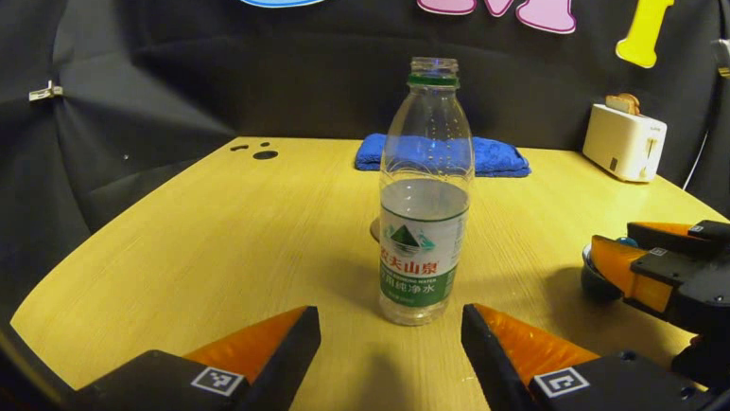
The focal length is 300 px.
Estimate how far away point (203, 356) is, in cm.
8.1
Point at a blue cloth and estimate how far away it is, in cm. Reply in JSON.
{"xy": [500, 161], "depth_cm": 54.3}
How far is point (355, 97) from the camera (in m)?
0.608
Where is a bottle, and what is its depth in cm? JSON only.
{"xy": [428, 140], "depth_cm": 17.3}
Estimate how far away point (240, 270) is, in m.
0.283
